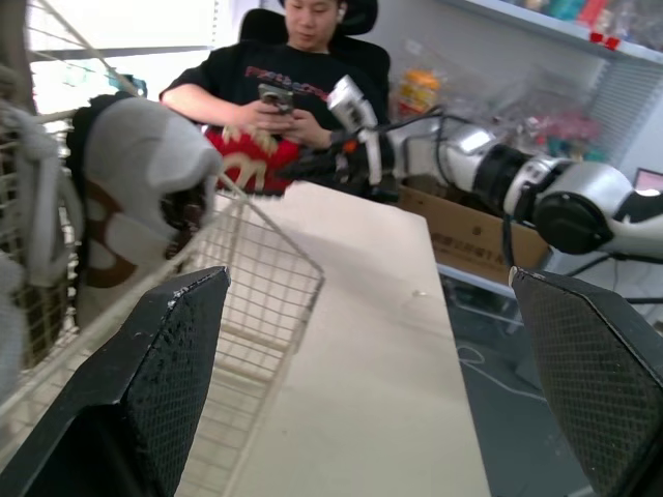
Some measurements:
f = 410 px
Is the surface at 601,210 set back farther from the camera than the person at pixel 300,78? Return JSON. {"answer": false}
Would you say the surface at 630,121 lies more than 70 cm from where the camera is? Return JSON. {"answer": true}
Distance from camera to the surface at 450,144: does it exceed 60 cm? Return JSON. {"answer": false}
